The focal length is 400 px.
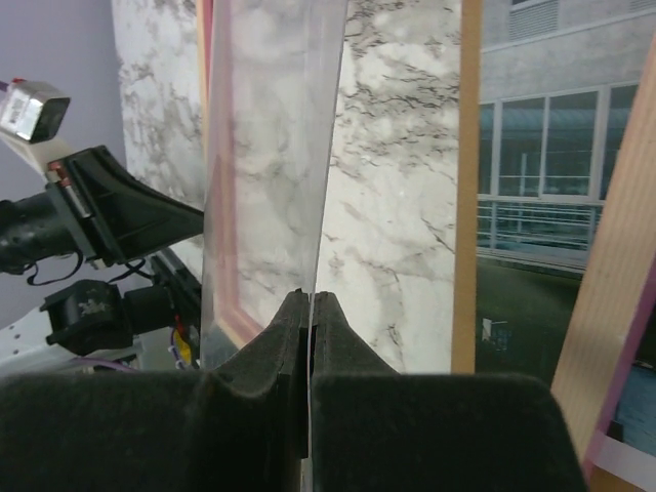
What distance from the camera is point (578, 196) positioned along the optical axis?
141 mm

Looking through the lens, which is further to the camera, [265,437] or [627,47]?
[627,47]

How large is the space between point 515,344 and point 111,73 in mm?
740

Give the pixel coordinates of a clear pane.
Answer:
(271, 154)

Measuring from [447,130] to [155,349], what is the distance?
2.202 feet

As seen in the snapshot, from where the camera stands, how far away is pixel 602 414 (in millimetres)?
138

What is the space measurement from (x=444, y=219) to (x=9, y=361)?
1.677 ft

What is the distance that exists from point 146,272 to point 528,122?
62.2 centimetres

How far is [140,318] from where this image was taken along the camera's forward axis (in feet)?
1.748

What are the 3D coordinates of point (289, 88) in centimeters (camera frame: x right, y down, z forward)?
(-2.8, -11.0, 27.6)

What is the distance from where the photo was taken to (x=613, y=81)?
0.418 feet

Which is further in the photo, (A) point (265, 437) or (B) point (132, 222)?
(B) point (132, 222)

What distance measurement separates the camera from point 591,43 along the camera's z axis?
13.0cm

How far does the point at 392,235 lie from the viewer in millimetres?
223

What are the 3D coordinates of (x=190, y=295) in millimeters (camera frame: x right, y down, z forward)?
(-185, 62, 528)

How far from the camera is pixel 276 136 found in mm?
298

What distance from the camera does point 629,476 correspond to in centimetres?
14.8

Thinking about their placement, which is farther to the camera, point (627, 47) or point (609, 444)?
point (609, 444)
